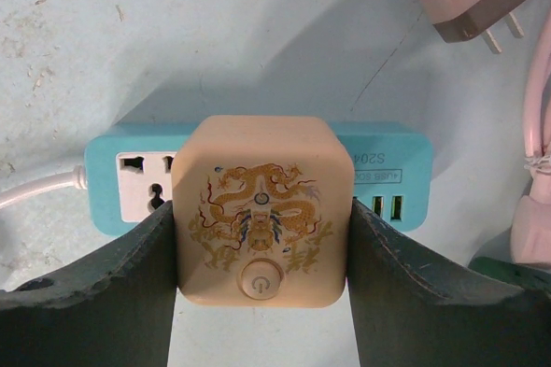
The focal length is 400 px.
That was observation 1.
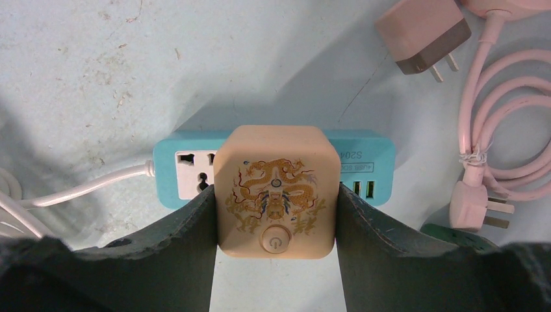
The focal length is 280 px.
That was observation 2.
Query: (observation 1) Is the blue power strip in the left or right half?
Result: Right.
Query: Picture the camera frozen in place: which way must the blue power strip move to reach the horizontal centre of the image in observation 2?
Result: Left.
